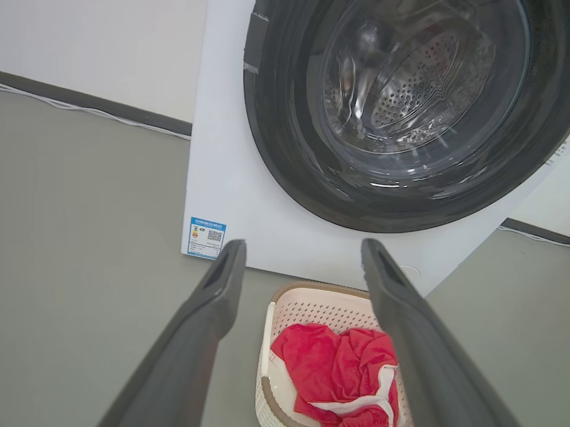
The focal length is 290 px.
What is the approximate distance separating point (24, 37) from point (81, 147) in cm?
49.3

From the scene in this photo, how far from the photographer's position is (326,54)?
0.396 meters

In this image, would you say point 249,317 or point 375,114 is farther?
point 249,317

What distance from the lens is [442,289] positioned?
0.823 metres

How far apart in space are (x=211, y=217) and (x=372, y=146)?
32.8 centimetres

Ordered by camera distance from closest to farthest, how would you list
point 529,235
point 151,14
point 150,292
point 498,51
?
point 498,51 < point 150,292 < point 151,14 < point 529,235

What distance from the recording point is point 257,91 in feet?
1.294

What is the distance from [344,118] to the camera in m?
0.460

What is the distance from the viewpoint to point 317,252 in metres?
0.616

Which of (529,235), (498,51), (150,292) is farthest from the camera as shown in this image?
(529,235)

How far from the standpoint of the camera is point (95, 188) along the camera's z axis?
771 mm

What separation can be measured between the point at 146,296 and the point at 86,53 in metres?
0.922

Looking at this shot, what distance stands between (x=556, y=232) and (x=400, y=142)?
1358 millimetres

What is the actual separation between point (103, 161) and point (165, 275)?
451 mm

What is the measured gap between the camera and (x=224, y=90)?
0.429 meters

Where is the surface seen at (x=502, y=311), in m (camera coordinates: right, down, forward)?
(0.670, 0.302, 0.821)

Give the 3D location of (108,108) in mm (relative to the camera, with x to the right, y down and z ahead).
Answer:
(-649, -390, 1135)

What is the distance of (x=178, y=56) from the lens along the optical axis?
1007 millimetres

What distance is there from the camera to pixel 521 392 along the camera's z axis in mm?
613

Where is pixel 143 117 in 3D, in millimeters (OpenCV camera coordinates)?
(-523, -356, 1135)

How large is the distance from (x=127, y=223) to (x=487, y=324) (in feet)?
3.245

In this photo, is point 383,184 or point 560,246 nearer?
point 383,184

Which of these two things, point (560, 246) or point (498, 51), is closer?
point (498, 51)
